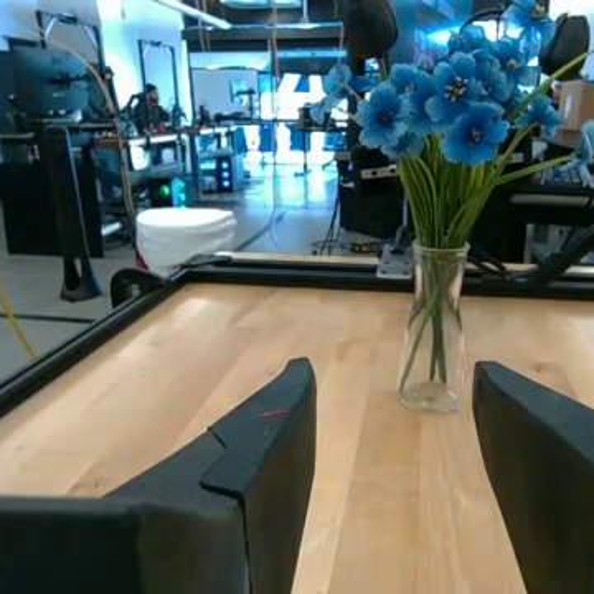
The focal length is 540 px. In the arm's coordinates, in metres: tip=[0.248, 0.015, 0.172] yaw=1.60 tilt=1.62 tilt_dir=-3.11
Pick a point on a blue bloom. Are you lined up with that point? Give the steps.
Blue bloom: pixel (477, 132)
Spot straight below the gripper: below the picture
Error right in the picture ≈ 0.068 m
Error up in the picture ≈ 0.239 m
Picture right, in the arm's axes = (cos(yaw), sin(yaw)) = (cos(1.60), sin(1.60)) = (-0.029, 1.000)
Picture up, in the arm's axes = (-sin(yaw), cos(yaw)) = (-1.000, -0.029)
Move = error right × picture right + error up × picture up = 0.068 × (-0.029, 1.000) + 0.239 × (-1.000, -0.029) = (-0.241, 0.061) m
New position = tip + move = (0.248, 0.015) + (-0.241, 0.061) = (0.007, 0.076) m
Length of the move = √((-0.241)² + 0.061²) = 0.249 m
Lined up (within 0.02 m)? 0.249 ≥ 0.02, so no
